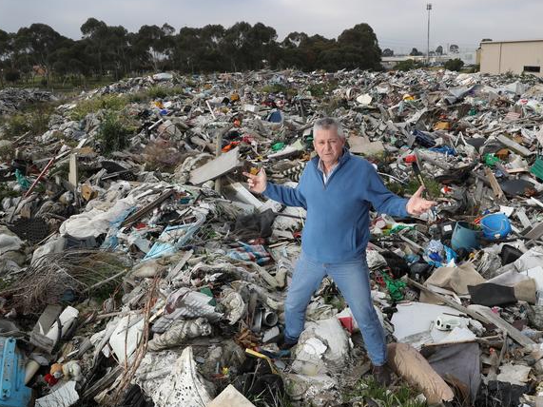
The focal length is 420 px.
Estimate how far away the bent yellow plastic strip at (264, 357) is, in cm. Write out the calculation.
Edge pixels: (245, 349), (278, 374)
Real span ≈ 31.2 cm
Span in the image = sqrt((278 - 245)^2 + (374 - 349)^2) = 41 px
Depth = focal length * real span / span in the image = 420 * 31.2 / 41 = 319.6 cm
